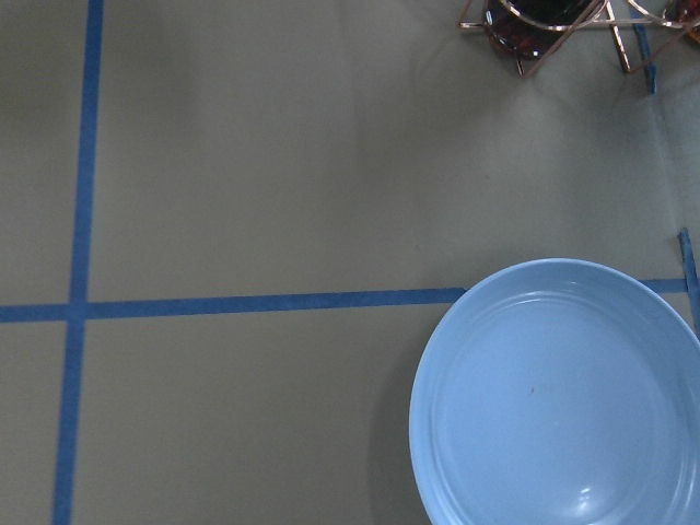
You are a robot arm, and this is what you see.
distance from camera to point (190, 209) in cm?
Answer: About 27.8 cm.
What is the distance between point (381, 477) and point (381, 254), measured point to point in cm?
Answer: About 12.0 cm.
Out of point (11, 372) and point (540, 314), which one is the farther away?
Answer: Point (540, 314).
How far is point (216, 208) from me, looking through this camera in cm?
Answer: About 28.0 cm.
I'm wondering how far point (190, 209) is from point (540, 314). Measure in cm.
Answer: About 21.0 cm.
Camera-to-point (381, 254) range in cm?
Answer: About 29.0 cm.
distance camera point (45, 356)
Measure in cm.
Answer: About 25.0 cm.
